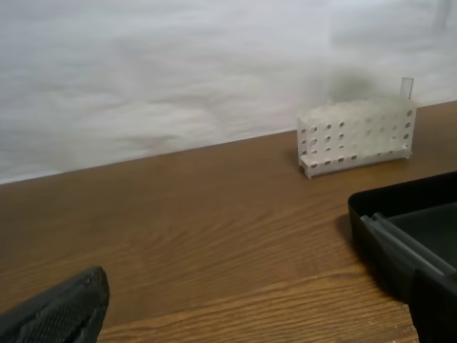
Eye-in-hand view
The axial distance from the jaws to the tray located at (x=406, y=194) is 26 centimetres.
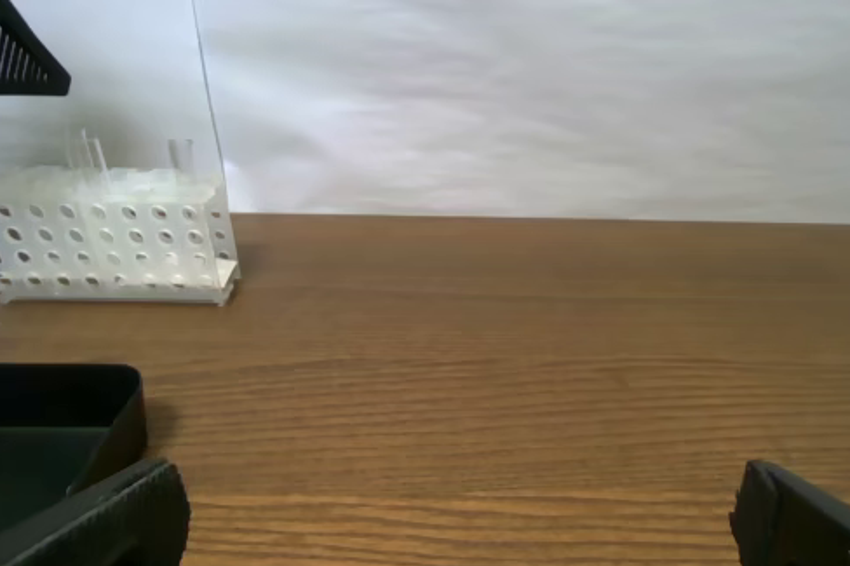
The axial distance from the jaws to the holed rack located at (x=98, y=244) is 32 centimetres.
